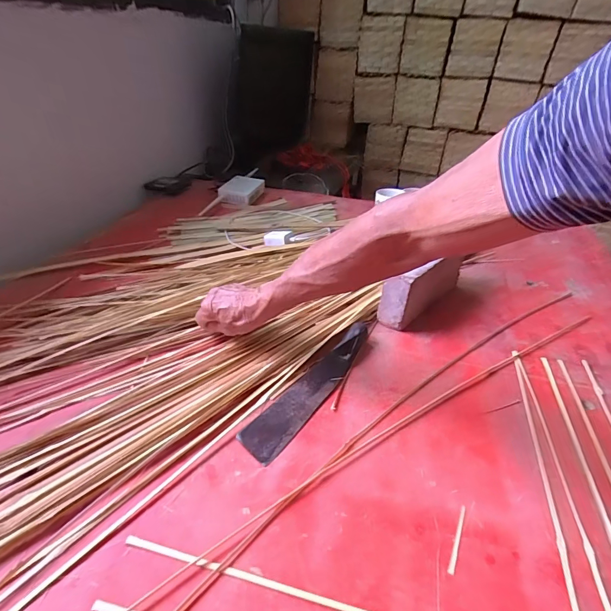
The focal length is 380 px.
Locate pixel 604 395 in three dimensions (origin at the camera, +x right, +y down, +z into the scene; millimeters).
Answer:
(456, 137, 578)

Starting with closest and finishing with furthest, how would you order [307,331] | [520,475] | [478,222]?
1. [478,222]
2. [520,475]
3. [307,331]

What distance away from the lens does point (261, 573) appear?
36.5cm

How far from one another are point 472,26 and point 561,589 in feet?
5.833

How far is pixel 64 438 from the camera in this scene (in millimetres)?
453

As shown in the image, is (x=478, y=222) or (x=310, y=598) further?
(x=310, y=598)

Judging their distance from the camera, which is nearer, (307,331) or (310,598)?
(310,598)

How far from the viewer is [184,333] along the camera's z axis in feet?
2.025

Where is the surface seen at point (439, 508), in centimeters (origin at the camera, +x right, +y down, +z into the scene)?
(15.3, 23.1, 43.1)

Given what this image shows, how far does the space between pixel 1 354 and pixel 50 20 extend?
0.744m

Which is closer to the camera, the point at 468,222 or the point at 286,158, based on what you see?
the point at 468,222

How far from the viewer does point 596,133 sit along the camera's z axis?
20.1 centimetres

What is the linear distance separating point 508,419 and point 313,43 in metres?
1.677

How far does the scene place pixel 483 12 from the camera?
143.1cm

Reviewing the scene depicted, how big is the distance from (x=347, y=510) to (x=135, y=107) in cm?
136.2

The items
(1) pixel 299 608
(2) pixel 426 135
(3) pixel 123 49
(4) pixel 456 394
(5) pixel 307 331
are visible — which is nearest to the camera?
(1) pixel 299 608

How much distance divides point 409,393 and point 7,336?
1.965 ft

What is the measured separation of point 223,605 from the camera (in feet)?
1.121

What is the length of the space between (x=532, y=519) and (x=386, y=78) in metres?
1.705

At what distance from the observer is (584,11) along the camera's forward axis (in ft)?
4.439

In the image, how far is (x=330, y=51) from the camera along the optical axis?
1.638 metres

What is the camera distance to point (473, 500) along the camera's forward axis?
44.0 cm

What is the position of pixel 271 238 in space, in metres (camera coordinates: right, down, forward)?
(-0.078, -0.151, 0.855)
